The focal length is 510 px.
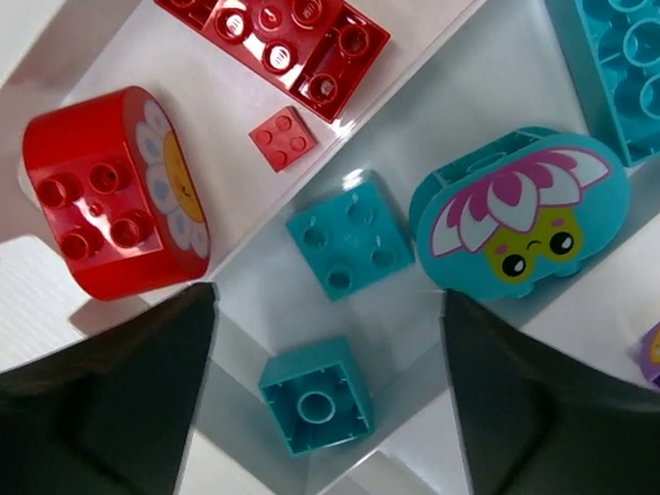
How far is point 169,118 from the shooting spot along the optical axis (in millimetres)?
177

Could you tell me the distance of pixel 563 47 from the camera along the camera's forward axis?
15.8cm

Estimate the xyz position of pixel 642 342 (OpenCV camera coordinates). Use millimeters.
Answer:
(117, 36, 186)

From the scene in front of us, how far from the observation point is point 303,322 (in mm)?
196

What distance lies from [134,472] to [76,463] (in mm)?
24

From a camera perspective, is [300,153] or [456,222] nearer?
[456,222]

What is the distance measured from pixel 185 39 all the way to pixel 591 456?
165mm

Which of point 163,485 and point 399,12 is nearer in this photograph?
point 163,485

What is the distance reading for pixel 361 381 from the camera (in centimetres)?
18.9

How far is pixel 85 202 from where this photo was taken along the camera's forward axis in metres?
0.147

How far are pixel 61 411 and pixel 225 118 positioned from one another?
0.400 feet

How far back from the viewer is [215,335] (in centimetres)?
20.0

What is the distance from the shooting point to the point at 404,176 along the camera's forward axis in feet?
0.581

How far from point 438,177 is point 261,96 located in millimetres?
66

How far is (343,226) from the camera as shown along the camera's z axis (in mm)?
167

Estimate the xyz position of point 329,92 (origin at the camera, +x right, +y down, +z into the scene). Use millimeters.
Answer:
(0, -48, 157)

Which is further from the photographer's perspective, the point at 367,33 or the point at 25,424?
the point at 367,33
